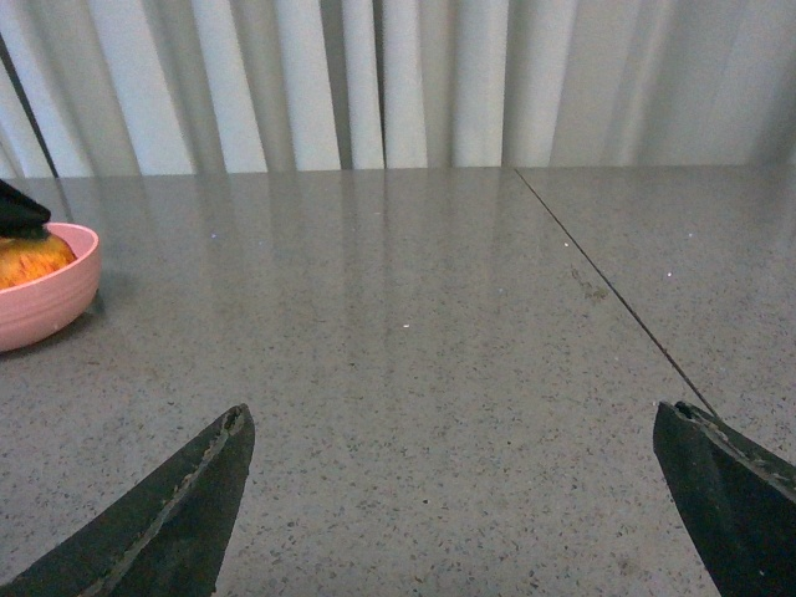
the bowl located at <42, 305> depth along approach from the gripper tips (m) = 0.197
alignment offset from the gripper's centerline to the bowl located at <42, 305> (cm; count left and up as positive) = [23.8, -8.9]
